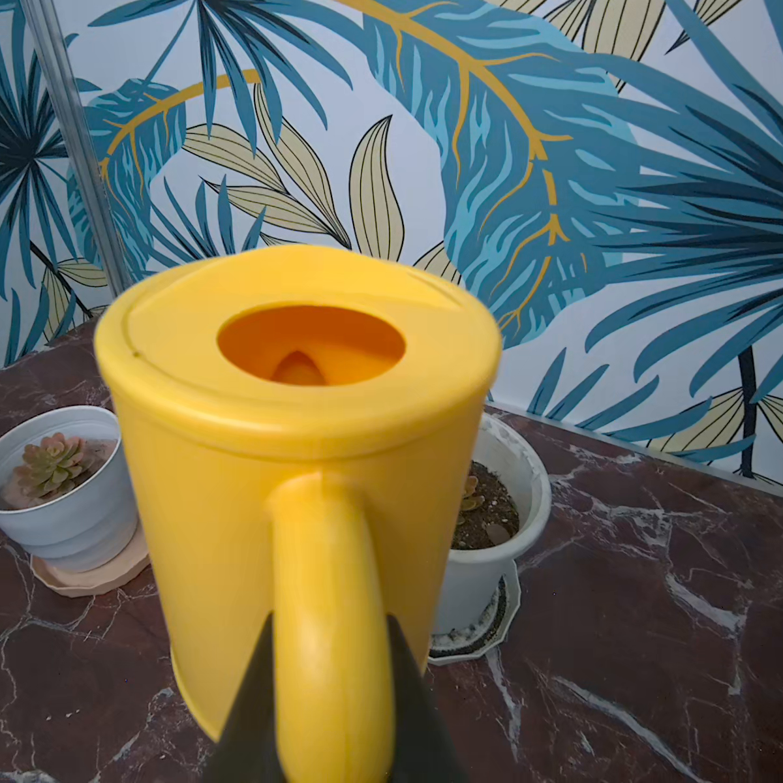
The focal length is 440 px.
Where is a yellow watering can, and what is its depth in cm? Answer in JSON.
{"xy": [324, 526], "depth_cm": 6.7}
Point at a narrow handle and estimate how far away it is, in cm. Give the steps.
Location: (333, 659)
Edges: (273, 629), (386, 627)
Size in pixels = sqrt((386 - 273)**2 + (629 - 627)**2) = 113 px
Real size ~ 1.5 cm
Depth = focal length * real size / size in pixels = 440 * 1.5 / 113 = 5.8 cm
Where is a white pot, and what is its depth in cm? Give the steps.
Location: (76, 531)
Edges: (35, 416), (67, 570)
Size in pixels = sqrt((67 - 35)**2 + (570 - 416)**2) = 157 px
Real size ~ 14.9 cm
Depth = focal length * real size / size in pixels = 440 * 14.9 / 157 = 41.8 cm
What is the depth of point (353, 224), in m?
0.651
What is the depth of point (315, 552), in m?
0.064
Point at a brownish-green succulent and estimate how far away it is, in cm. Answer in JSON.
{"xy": [54, 468], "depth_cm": 41.0}
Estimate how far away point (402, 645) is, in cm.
6.6
